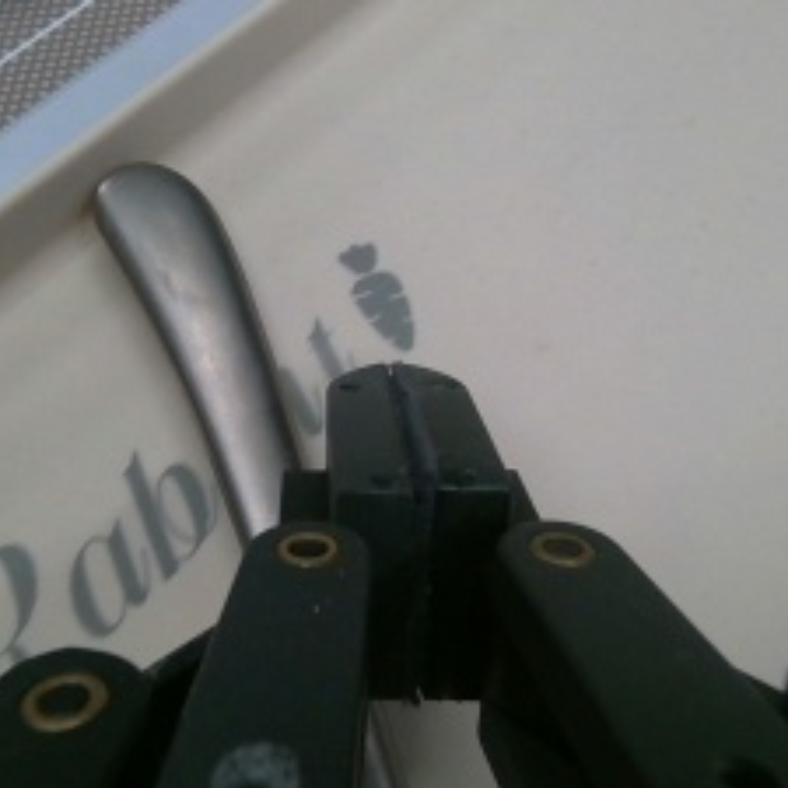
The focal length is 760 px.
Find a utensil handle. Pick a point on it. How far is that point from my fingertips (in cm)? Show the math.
Where the fingertips would meet: at (379, 433), depth ~ 11.2 cm
Utensil handle: at (187, 299), depth ~ 10.3 cm
Forward = object depth - fingertip depth = 10.3 - 11.2 = -0.9 cm
Right of the fingertips ~ -2.7 cm
Down from the fingertips ~ -1.8 cm
Total distance = sqrt(forward**2 + right**2 + down**2) = sqrt((-0.9)**2 + (-2.7)**2 + (-1.8)**2) = 3.4 cm
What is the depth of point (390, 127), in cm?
13.6
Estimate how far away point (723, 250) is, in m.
0.131
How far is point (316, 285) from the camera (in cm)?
12.5
